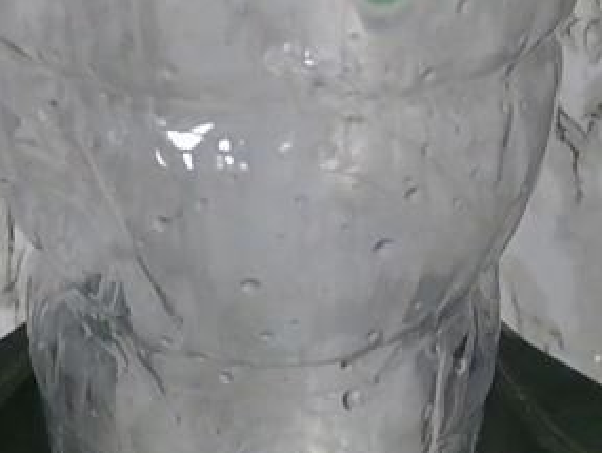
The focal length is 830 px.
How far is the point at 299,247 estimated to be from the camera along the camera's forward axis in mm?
66

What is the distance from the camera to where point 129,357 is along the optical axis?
0.254ft

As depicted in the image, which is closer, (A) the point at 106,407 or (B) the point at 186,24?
(B) the point at 186,24

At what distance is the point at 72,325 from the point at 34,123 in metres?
0.022

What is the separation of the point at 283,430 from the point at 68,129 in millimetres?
34

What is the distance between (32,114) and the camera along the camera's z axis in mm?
69

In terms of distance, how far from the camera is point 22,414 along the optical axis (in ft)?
0.318

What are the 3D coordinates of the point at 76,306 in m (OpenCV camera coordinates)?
(-0.021, 0.008, 0.079)

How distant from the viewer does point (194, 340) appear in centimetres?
7.3

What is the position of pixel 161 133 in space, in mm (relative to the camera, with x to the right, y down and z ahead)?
(-11, -7, 63)

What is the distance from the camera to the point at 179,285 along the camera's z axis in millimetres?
70

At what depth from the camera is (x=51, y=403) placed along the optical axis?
104 millimetres

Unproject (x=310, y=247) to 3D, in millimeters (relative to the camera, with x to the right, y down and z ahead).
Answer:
(1, 2, 66)

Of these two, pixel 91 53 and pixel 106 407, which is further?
pixel 106 407

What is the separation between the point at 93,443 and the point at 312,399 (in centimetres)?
2.6

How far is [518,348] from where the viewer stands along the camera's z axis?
108 mm

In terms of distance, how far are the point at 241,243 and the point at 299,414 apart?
0.020m

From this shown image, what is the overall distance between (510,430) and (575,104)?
0.232 meters

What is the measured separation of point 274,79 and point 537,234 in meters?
0.248

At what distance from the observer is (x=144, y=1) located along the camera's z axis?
5.8 centimetres
